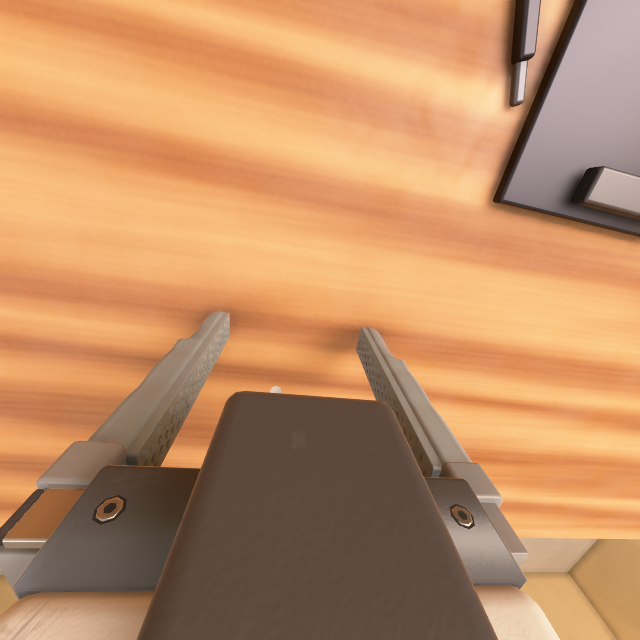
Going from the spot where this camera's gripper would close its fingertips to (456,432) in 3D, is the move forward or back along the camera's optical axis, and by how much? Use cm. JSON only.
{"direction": "forward", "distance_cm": 6.2}

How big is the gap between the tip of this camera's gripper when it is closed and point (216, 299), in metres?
0.05

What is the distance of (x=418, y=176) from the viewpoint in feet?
0.49

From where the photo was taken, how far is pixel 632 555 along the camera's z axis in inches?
64.65

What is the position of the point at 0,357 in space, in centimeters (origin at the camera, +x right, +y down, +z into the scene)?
(-20.9, 2.4, 17.4)

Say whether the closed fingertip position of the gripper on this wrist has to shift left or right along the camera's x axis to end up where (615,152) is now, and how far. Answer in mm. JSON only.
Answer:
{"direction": "right", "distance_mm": 175}

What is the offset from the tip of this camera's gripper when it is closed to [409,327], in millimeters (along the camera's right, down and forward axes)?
(78, -2, 18)

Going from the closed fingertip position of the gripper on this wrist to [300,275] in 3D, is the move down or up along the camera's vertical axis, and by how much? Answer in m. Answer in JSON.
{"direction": "up", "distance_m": 0.035}

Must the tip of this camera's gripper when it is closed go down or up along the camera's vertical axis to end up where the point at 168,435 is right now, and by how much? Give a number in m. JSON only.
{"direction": "down", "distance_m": 0.029}

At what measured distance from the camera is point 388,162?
145 mm

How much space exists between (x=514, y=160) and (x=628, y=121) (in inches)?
2.29

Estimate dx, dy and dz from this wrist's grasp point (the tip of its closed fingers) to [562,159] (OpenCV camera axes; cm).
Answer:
(14.6, -9.4, -2.5)

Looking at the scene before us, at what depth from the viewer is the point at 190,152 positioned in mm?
137

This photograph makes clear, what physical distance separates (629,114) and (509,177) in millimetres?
63

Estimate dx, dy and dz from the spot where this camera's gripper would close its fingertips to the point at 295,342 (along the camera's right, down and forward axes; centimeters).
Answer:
(-0.2, 0.8, 1.7)

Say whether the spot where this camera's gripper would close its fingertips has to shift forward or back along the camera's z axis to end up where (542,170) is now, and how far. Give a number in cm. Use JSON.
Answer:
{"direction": "back", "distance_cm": 2.3}

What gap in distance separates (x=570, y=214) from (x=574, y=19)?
0.289 feet

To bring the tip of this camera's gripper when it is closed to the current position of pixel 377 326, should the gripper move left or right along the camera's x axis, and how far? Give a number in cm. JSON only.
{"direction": "right", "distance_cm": 5.5}

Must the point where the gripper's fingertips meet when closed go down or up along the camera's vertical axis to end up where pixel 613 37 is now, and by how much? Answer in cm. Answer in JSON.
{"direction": "up", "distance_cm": 13.9}

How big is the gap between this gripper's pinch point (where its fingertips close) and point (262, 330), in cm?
2.6
